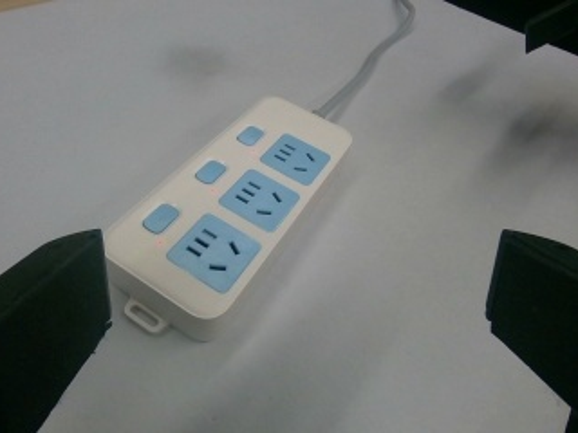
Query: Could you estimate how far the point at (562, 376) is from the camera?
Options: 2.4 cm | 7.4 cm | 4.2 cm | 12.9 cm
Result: 7.4 cm
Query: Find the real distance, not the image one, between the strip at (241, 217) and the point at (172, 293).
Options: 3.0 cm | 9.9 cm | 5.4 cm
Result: 5.4 cm
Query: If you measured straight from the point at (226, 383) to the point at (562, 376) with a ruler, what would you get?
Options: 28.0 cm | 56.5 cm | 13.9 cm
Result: 13.9 cm
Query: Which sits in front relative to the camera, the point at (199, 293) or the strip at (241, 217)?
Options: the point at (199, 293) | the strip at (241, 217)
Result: the point at (199, 293)
